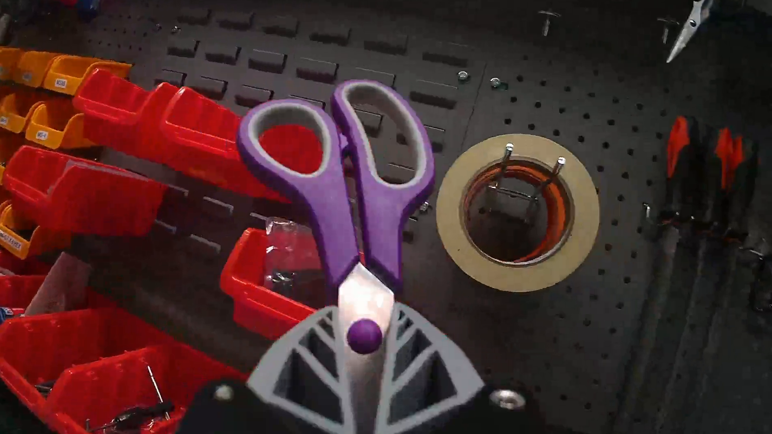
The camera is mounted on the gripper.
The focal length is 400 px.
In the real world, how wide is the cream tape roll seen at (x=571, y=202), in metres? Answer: Something like 0.116 metres.
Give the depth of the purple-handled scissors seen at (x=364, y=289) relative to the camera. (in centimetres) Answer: The purple-handled scissors seen at (x=364, y=289) sits about 11.1 centimetres away.
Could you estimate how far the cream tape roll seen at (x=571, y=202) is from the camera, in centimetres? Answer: The cream tape roll seen at (x=571, y=202) sits about 27.4 centimetres away.
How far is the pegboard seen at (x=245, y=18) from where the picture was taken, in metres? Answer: The depth is 0.515 metres.
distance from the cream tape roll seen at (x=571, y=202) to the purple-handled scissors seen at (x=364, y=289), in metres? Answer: Around 0.221 metres, point to point.
